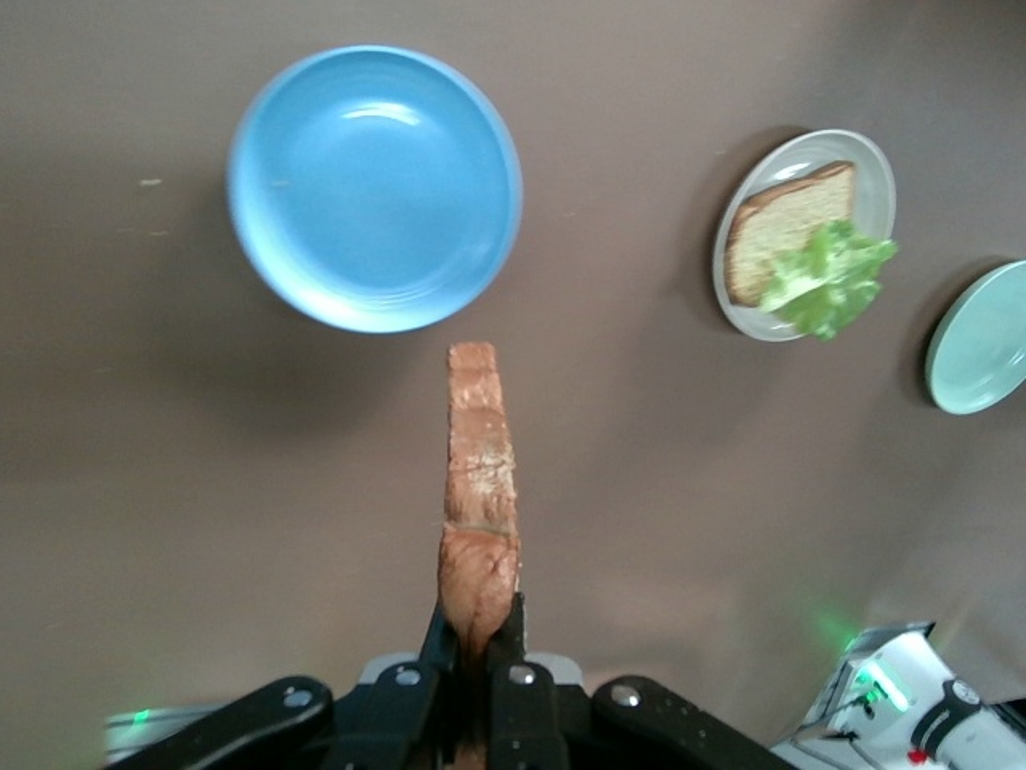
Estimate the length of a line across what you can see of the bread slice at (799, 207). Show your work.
Real size ~ 15.1 cm
Edge pixels: (726, 277), (847, 162)
Size in the image = sqrt((847 - 726)**2 + (277 - 162)**2) = 167 px
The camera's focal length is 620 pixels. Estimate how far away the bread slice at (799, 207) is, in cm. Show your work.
Distance = focal length * real size / size in the image = 620 * 15.1 / 167 = 56.1 cm
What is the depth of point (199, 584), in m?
0.560
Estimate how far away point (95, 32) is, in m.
0.368
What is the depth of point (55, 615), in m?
0.527
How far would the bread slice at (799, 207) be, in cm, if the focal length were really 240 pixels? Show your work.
Distance = focal length * real size / size in the image = 240 * 15.1 / 167 = 21.7 cm
